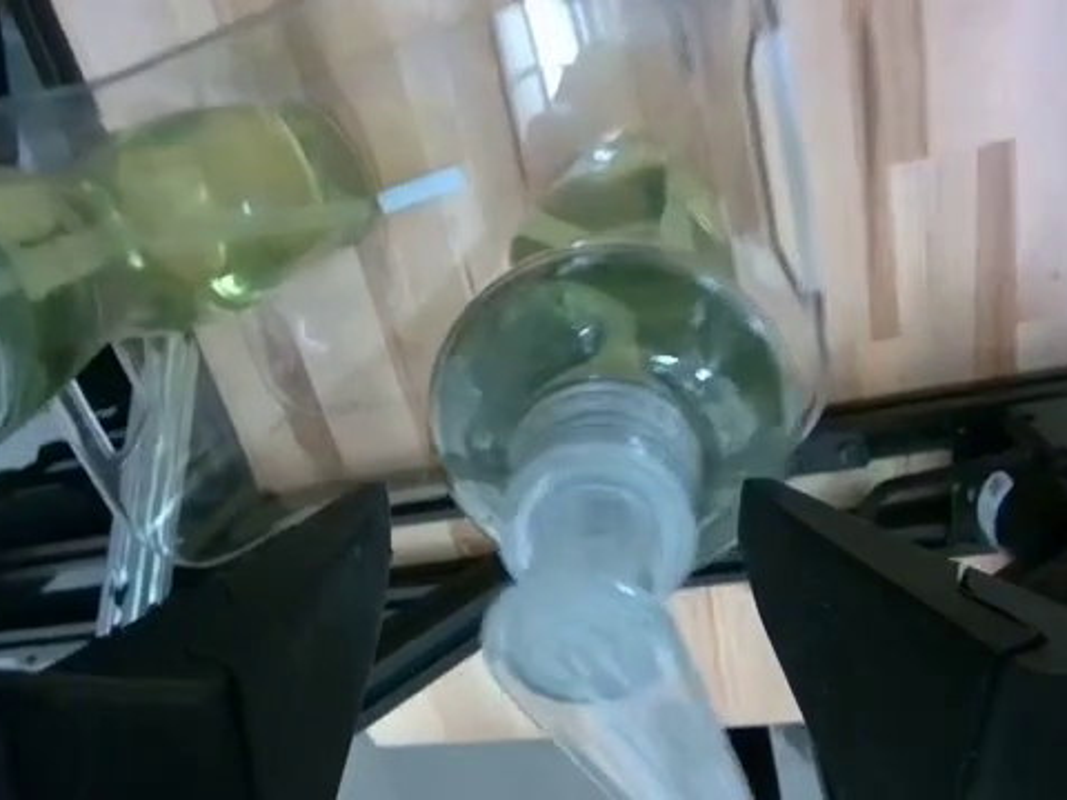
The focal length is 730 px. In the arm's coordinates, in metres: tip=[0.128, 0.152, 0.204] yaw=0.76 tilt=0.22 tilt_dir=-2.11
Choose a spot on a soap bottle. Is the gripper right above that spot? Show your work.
Soap bottle: pixel (610, 390)
Where the gripper would land: (583, 518)
Error right in the picture ≈ 0.001 m
Error up in the picture ≈ 0.013 m
Picture right, in the arm's axes = (cos(yaw), sin(yaw)) = (cos(0.76), sin(0.76)) = (0.725, 0.689)
Picture up, in the arm's axes = (-sin(yaw), cos(yaw)) = (-0.689, 0.725)
Move = error right × picture right + error up × picture up = 0.001 × (0.725, 0.689) + 0.013 × (-0.689, 0.725) = (-0.008, 0.010) m
New position = tip + move = (0.128, 0.152) + (-0.008, 0.010) = (0.120, 0.162) m
Distance to move = √((-0.008)² + 0.010²) = 0.013 m
Lined up (within 0.02 m)? 0.013 < 0.02, so yes
